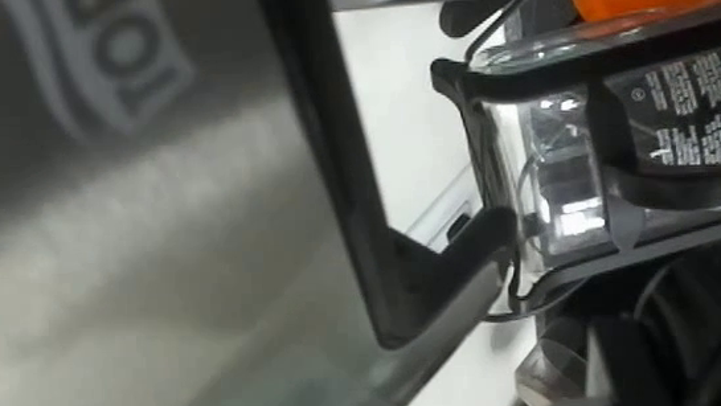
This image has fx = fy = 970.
Question: From where the camera is, is pixel (574, 31) the more distant one compared to pixel (171, 381)? Reply YES or NO.
Answer: YES

Question: How far away does pixel (643, 237) sit from the point where this was shot?
Answer: around 35.2 centimetres

Question: Which is the more distant of pixel (517, 143) and pixel (150, 205)?
Answer: pixel (517, 143)

Question: Looking at this photo, what's the depth of pixel (73, 39)?
Answer: around 8.8 centimetres

Question: Is it more than 5 centimetres from the camera to pixel (252, 66)? Reply YES or NO.
Answer: YES

Question: Please give distance of pixel (643, 237) from pixel (171, 381).
Answer: around 26.1 centimetres

